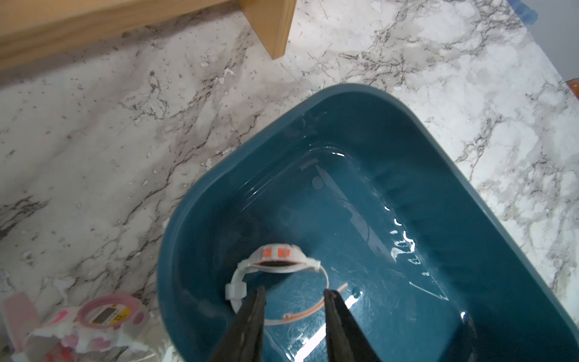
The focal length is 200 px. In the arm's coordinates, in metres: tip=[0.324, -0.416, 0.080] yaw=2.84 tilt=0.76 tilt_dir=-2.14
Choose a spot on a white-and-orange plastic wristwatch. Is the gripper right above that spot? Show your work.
White-and-orange plastic wristwatch: pixel (279, 260)
Spot straight below the gripper: (273, 278)
Offset right in the picture ≈ 0.000 m
Offset up in the picture ≈ 0.014 m
Picture right, in the arm's axes = (cos(yaw), sin(yaw)) = (cos(2.84), sin(2.84)) = (-0.955, 0.297)
Picture up, in the arm's axes = (-sin(yaw), cos(yaw)) = (-0.297, -0.955)
Move = offset right · picture right + offset up · picture up = 0.000 · (-0.955, 0.297) + 0.014 · (-0.297, -0.955) = (-0.004, -0.013) m
New position = tip + move = (0.324, -0.416) + (-0.004, -0.013) = (0.320, -0.429) m
Distance to move = √((-0.004)² + (-0.013)²) = 0.014 m
Lined up (within 0.02 m)? 0.014 < 0.02, so yes
